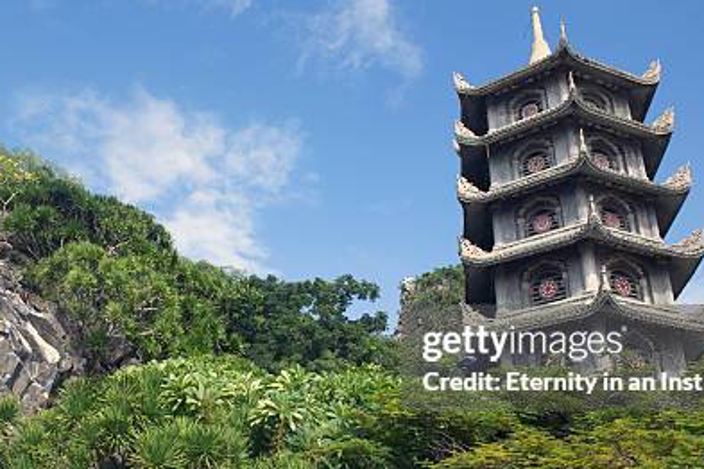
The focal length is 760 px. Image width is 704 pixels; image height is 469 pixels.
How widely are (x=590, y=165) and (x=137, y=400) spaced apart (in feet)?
47.5

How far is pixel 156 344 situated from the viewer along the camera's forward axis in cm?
2664

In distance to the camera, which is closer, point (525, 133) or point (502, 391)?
point (502, 391)

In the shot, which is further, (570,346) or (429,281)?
(429,281)

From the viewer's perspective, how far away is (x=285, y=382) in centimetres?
1830

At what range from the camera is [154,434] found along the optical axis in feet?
49.7

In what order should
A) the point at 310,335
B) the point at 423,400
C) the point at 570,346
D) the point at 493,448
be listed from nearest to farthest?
the point at 493,448, the point at 423,400, the point at 570,346, the point at 310,335

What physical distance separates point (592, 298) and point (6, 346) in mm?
18075

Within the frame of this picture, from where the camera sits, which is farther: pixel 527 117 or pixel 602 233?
pixel 527 117

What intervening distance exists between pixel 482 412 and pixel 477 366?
136 inches

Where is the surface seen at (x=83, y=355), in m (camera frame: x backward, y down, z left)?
(-26.95, 4.40, 9.77)

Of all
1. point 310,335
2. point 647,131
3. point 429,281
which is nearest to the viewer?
point 647,131

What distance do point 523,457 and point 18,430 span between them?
39.1 feet

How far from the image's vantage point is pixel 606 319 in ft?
68.3

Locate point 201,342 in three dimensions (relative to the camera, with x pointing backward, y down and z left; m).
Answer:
(-27.92, 4.04, 5.61)

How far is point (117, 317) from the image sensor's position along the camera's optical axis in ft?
85.4

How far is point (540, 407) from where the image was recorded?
16.1 metres

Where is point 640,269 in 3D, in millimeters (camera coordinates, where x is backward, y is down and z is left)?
(-22978, 1036, -8488)

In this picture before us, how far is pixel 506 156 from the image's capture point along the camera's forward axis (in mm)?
25599

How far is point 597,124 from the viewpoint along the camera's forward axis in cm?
2468

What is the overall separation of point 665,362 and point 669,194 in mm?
5576

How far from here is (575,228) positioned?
72.5 ft

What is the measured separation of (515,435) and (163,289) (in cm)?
1709
